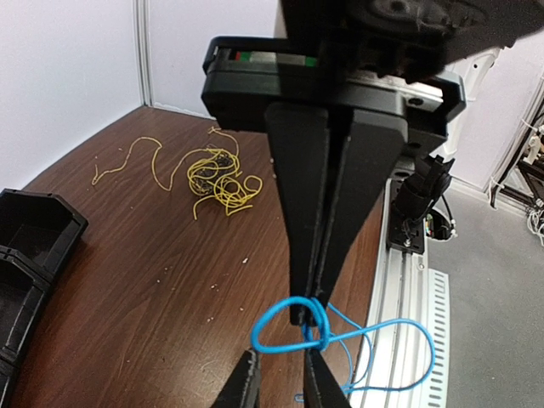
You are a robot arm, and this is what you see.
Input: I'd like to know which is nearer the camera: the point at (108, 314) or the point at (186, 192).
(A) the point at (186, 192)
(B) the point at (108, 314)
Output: (B)
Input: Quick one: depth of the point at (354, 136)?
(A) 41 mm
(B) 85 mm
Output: (B)
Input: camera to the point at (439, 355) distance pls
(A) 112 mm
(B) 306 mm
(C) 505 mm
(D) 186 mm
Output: (B)
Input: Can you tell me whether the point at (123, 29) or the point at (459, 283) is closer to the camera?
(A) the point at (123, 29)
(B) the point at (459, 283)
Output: (B)
